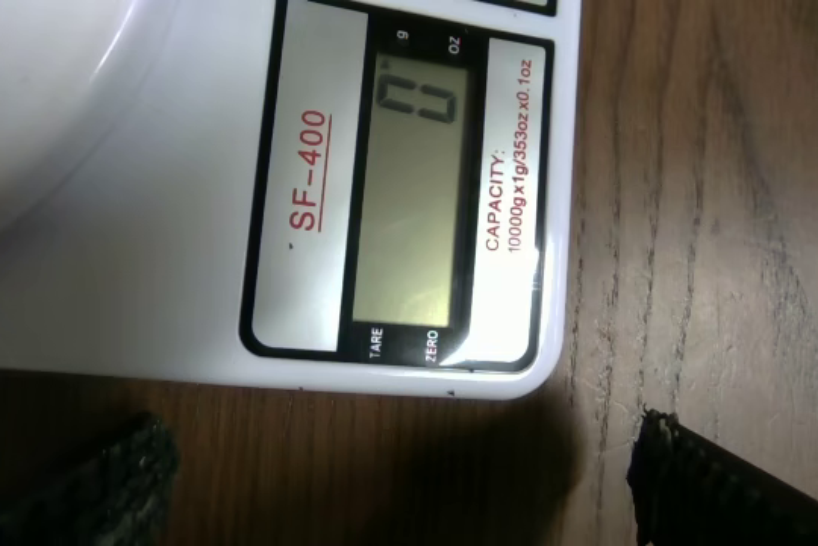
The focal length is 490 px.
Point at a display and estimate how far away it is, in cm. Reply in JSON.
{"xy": [420, 105], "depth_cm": 9.7}
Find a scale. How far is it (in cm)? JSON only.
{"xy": [244, 188], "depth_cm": 8.9}
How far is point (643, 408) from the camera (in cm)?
11.5
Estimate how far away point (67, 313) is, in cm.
8.4
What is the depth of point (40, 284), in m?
0.083
